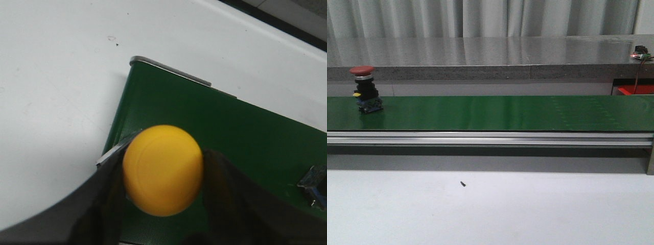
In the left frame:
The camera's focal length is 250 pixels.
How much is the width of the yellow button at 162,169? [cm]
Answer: Close to 3.7 cm.
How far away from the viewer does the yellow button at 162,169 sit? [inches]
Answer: Somewhere near 4.4 in.
